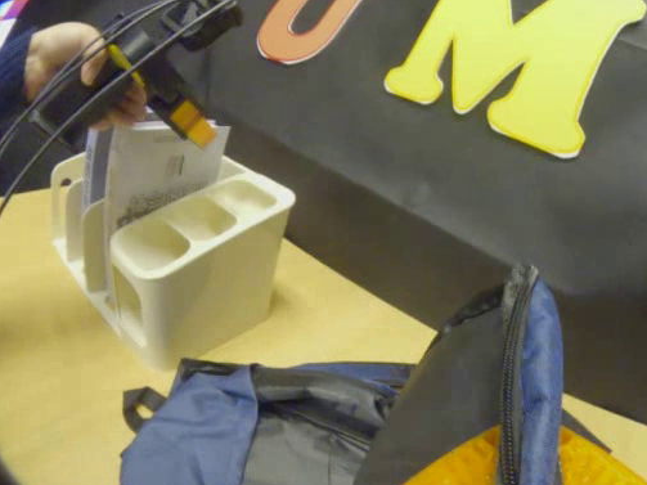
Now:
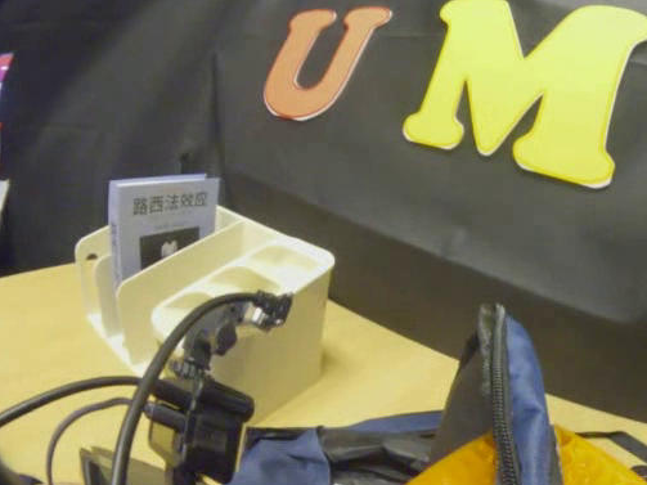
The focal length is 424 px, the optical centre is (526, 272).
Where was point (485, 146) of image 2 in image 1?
[461, 104]
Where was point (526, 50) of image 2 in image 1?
[517, 18]
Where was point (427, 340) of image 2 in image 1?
[378, 290]
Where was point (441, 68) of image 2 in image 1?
[431, 27]
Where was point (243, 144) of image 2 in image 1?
[229, 82]
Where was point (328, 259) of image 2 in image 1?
[289, 198]
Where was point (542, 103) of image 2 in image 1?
[523, 70]
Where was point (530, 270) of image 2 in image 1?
[485, 233]
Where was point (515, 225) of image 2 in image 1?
[477, 187]
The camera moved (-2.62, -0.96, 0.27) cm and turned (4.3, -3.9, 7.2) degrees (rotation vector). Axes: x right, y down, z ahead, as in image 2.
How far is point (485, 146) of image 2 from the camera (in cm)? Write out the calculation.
In image 1: (461, 104)
Lens distortion: too large to triangulate
Depth ≈ 59.4 cm
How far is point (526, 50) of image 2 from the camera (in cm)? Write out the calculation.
In image 1: (517, 18)
Lens distortion: too large to triangulate
Depth ≈ 55.7 cm
